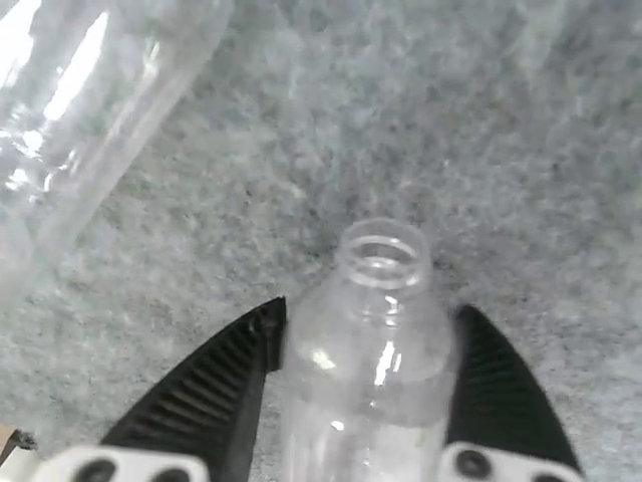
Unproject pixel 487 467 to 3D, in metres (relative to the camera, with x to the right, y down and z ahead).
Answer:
(0.026, 0.038, 0.076)

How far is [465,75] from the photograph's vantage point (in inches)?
3.57

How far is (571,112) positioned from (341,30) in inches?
1.93

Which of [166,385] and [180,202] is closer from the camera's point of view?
[166,385]

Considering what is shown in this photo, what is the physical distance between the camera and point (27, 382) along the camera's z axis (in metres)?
0.167

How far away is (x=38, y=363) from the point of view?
0.160 m

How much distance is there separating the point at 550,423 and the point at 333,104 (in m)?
0.077

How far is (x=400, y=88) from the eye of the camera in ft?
0.306

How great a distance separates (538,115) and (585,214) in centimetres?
2.6

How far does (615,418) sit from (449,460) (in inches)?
3.37

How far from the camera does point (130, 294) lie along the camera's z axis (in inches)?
5.30

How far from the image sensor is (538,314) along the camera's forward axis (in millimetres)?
117

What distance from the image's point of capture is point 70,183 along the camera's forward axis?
0.118 meters

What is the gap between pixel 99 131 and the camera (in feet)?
0.358

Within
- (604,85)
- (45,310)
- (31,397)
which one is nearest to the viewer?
(604,85)

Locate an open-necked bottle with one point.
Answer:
(372,351)

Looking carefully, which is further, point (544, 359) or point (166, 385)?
point (544, 359)

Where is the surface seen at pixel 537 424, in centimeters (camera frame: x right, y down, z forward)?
(3.9, 3.5, 8.6)
